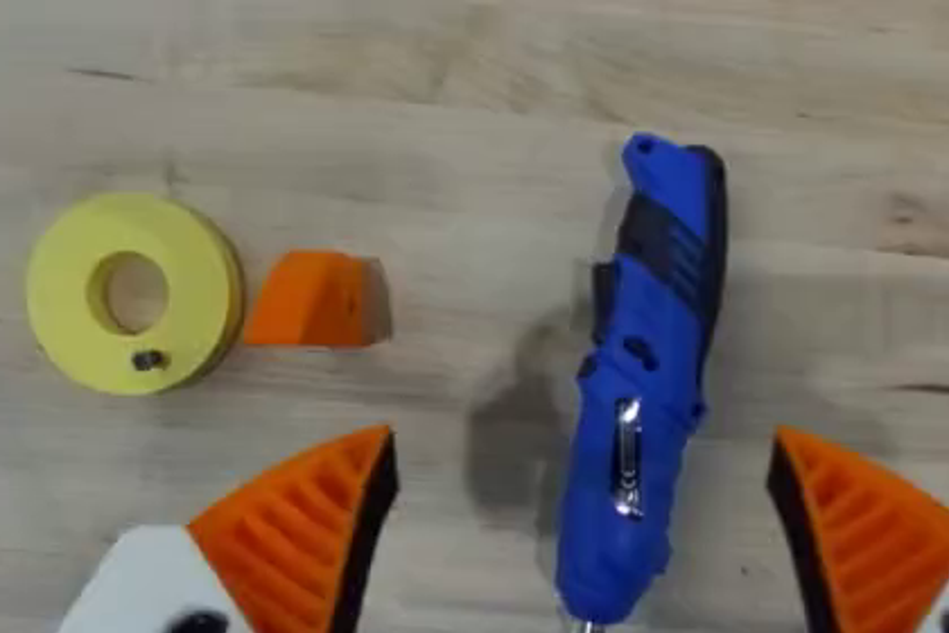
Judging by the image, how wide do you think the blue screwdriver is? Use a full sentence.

Edge to edge, the blue screwdriver spans 5.4 cm.

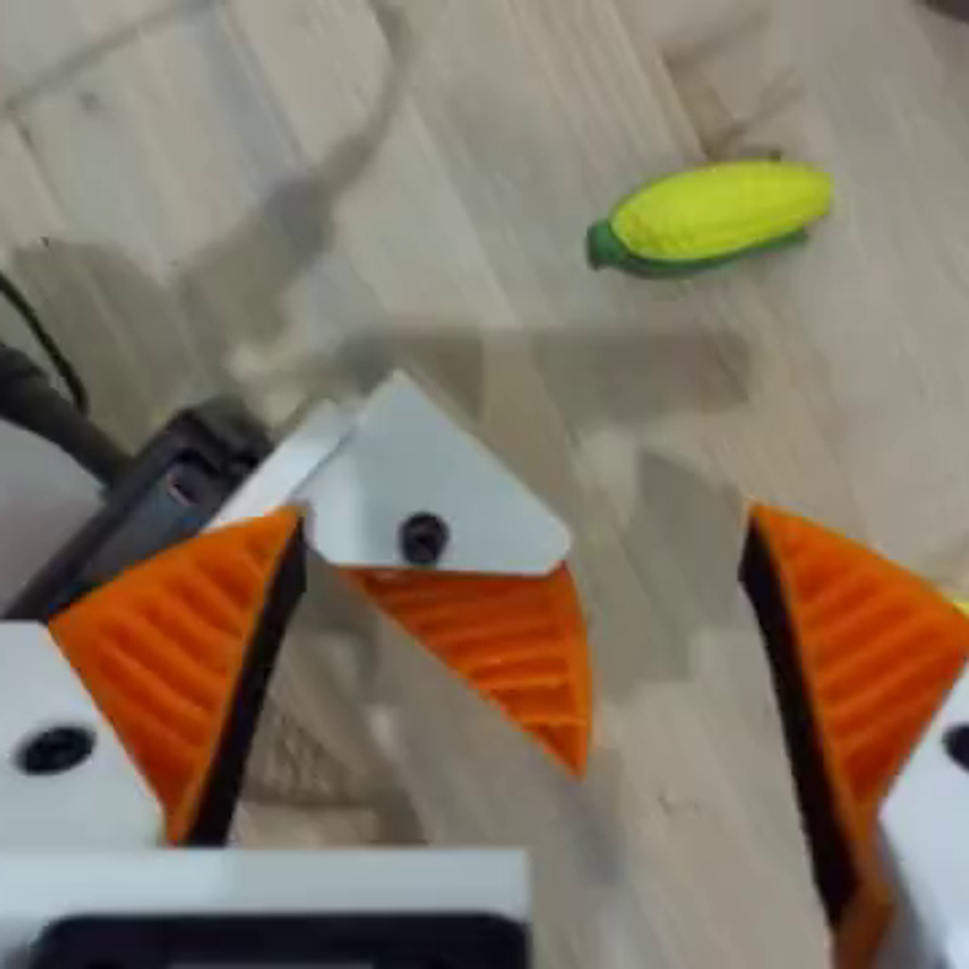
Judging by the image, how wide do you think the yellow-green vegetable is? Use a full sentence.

Edge to edge, the yellow-green vegetable spans 3.5 cm.

